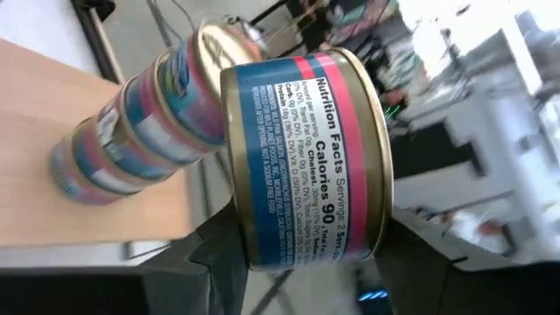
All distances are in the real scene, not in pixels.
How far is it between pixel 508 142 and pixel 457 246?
13.598 feet

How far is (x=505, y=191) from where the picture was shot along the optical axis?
10.963 ft

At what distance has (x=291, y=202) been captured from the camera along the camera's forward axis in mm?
83

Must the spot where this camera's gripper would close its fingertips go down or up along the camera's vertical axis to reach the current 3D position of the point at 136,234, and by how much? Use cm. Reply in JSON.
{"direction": "down", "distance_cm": 6.2}

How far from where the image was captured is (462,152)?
353.1cm

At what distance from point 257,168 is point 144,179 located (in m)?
0.200

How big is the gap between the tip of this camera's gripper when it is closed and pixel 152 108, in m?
0.141

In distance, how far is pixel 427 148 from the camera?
3.711m

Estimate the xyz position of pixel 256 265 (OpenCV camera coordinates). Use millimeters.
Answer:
(-9, 34, 92)

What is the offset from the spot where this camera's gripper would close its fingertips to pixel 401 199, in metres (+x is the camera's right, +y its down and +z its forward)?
(1.607, 0.520, 3.809)

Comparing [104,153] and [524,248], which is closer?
[104,153]

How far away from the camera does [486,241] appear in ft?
11.164

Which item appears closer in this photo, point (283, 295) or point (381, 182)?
point (381, 182)

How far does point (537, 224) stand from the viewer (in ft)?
10.511

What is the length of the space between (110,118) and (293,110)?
19.0 cm

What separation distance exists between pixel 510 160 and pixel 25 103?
4200 mm

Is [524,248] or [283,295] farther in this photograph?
[524,248]

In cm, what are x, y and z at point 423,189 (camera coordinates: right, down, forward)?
(184.6, 38.9, 376.1)

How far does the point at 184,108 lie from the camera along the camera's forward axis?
184 millimetres

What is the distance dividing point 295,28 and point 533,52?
256.1 cm

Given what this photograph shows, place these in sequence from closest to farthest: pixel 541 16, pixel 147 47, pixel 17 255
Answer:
pixel 17 255 < pixel 147 47 < pixel 541 16

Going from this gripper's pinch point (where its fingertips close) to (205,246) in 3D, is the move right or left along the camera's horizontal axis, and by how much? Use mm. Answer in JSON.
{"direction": "left", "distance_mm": 29}

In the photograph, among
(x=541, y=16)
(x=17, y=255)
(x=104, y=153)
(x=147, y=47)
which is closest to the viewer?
(x=104, y=153)

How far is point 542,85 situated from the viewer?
3.035 m

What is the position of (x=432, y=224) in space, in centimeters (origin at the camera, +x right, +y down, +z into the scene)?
(4.2, 1.8, 7.9)

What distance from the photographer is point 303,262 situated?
9.6cm

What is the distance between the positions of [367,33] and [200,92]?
4.073 metres
